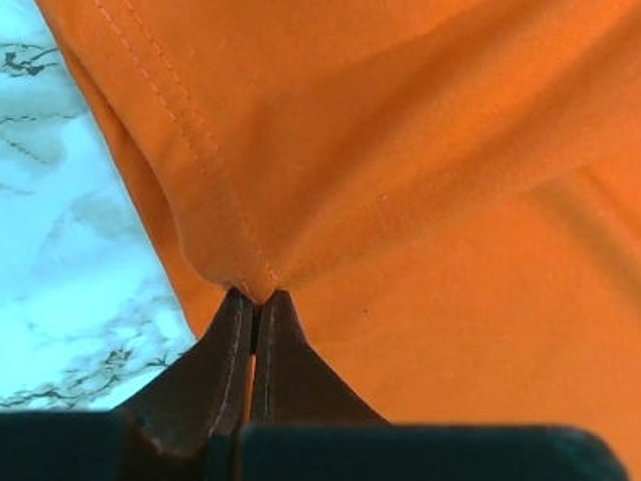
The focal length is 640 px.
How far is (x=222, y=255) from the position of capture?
16.6 cm

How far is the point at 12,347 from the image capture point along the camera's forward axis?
19.6 centimetres

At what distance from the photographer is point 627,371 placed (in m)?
0.233

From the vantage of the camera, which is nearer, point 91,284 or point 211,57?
point 211,57

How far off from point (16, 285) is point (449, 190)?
0.131 m

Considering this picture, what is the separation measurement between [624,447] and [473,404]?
0.229 ft

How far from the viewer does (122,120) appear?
0.160 m

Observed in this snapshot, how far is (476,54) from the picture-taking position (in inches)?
6.57

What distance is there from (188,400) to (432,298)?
0.442ft

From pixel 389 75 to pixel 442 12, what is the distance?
0.82 inches

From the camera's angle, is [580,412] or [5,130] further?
[580,412]

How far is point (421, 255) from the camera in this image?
0.648 feet

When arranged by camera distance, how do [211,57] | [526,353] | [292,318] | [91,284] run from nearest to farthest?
[292,318], [211,57], [91,284], [526,353]

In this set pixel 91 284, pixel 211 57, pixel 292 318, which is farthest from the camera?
pixel 91 284

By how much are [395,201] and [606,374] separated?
11.4 cm

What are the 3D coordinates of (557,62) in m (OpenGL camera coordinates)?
(0.064, 0.048, -0.172)

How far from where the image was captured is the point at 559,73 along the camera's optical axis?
0.570 ft

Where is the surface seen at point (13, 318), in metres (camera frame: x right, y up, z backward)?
(-0.095, -0.024, -0.191)

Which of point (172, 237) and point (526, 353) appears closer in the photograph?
point (172, 237)

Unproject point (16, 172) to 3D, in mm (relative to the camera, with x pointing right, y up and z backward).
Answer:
(-84, 19, -170)

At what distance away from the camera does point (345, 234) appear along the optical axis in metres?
0.177

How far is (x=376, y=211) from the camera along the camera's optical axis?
0.177 meters

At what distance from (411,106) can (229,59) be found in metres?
0.049
